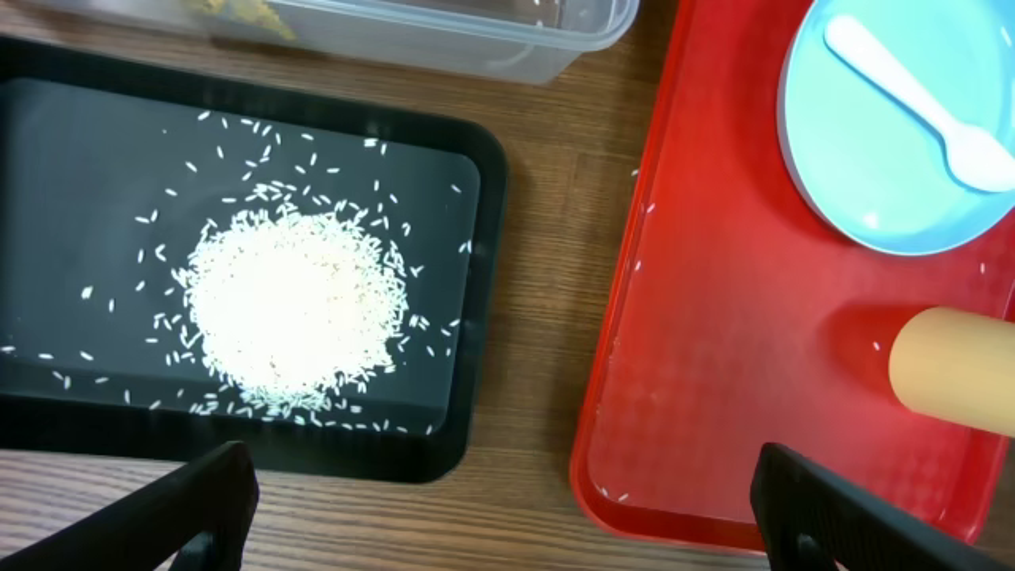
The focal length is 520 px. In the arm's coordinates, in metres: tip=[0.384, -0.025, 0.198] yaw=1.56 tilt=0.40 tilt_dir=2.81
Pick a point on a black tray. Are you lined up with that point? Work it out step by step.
Black tray: at (57, 140)
Spot straight below the gripper: (459, 316)
Offset right in the image ≈ -0.206 m
Offset up in the image ≈ 0.092 m
Image right, in the arm's axes = (cos(yaw), sin(yaw)) = (cos(1.56), sin(1.56)) = (0.011, 1.000)
Image up, in the arm's axes = (-sin(yaw), cos(yaw)) = (-1.000, 0.011)
Move = offset right × image right + offset up × image up = -0.206 × (0.011, 1.000) + 0.092 × (-1.000, 0.011) = (-0.094, -0.205) m
New position = tip + move = (0.384, -0.025) + (-0.094, -0.205) = (0.290, -0.230) m
Length of the move = √((-0.094)² + (-0.205)²) = 0.226 m
Lined up (within 0.02 m)? 0.226 ≥ 0.02, so no
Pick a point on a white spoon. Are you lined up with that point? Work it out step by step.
White spoon: at (980, 164)
Spot straight below the gripper: (459, 316)
Offset right in the image ≈ 0.329 m
Offset up in the image ≈ 0.098 m
Image right, in the arm's axes = (cos(yaw), sin(yaw)) = (cos(1.56), sin(1.56)) = (0.011, 1.000)
Image up, in the arm's axes = (-sin(yaw), cos(yaw)) = (-1.000, 0.011)
Move = offset right × image right + offset up × image up = 0.329 × (0.011, 1.000) + 0.098 × (-1.000, 0.011) = (-0.094, 0.330) m
New position = tip + move = (0.384, -0.025) + (-0.094, 0.330) = (0.290, 0.305) m
Length of the move = √((-0.094)² + 0.330²) = 0.343 m
Lined up (within 0.02 m)? 0.343 ≥ 0.02, so no
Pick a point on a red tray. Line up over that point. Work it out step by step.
Red tray: at (758, 311)
Spot straight below the gripper: (459, 316)
Offset right in the image ≈ 0.189 m
Offset up in the image ≈ 0.002 m
Image right, in the arm's axes = (cos(yaw), sin(yaw)) = (cos(1.56), sin(1.56)) = (0.011, 1.000)
Image up, in the arm's axes = (-sin(yaw), cos(yaw)) = (-1.000, 0.011)
Move = offset right × image right + offset up × image up = 0.189 × (0.011, 1.000) + 0.002 × (-1.000, 0.011) = (0.000, 0.189) m
New position = tip + move = (0.384, -0.025) + (0.000, 0.189) = (0.384, 0.164) m
Length of the move = √(0.000² + 0.189²) = 0.189 m
Lined up before moving (within 0.02 m)? 0.189 ≥ 0.02, so no
